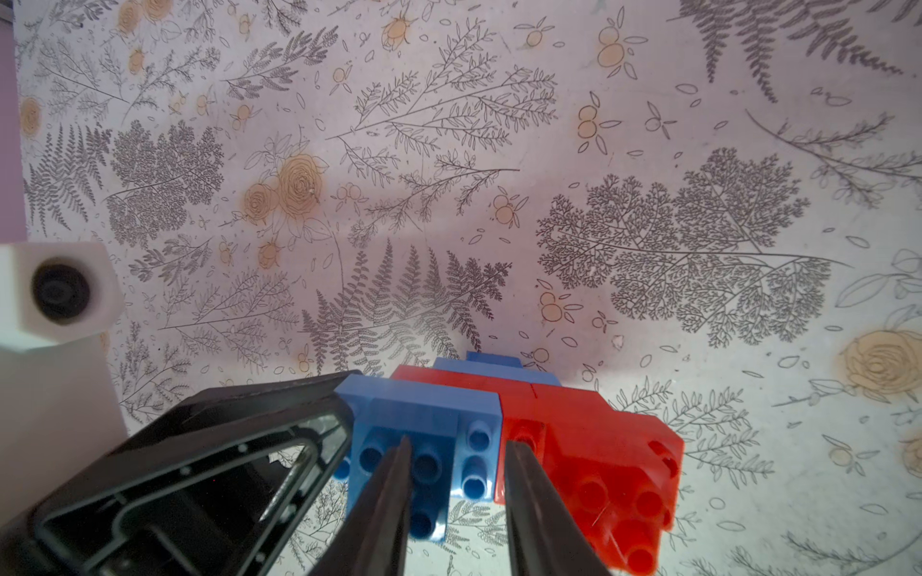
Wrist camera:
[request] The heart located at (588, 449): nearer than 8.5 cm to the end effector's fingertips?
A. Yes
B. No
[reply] A. Yes
